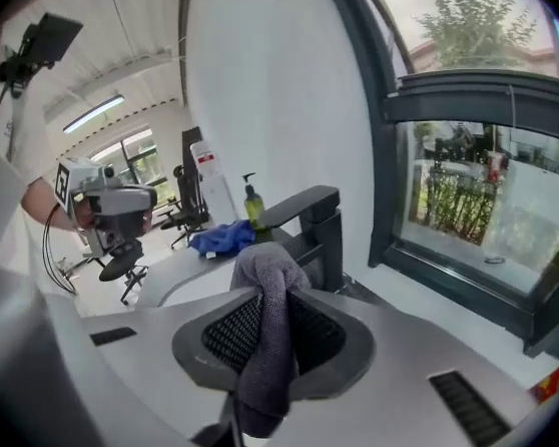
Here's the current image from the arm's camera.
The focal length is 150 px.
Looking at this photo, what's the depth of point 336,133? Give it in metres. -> Around 0.333 m.
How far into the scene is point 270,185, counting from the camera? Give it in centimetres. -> It's 66.8 cm away.
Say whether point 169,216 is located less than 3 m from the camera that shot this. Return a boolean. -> true
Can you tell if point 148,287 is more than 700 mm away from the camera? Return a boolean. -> false
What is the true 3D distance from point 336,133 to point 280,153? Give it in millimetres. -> I'd say 216 mm.
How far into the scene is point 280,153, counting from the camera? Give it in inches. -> Looks like 19.5 in.
